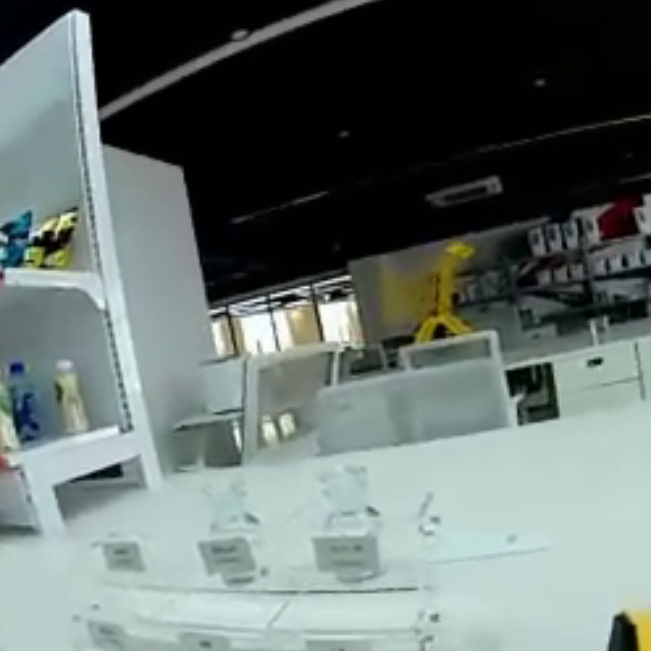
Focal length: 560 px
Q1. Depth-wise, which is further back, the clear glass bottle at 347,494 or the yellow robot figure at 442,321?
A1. The yellow robot figure.

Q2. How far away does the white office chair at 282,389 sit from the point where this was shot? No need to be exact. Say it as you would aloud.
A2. One hundred seventy-four centimetres.

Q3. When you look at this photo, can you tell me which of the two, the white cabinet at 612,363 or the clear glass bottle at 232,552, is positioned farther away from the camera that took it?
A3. The white cabinet.

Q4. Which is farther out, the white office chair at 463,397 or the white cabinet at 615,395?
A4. The white cabinet.

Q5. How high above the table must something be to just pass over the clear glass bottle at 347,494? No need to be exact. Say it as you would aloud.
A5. Fifteen centimetres.

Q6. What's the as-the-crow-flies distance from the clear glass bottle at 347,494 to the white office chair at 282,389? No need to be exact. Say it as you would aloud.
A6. One hundred thirty-two centimetres.

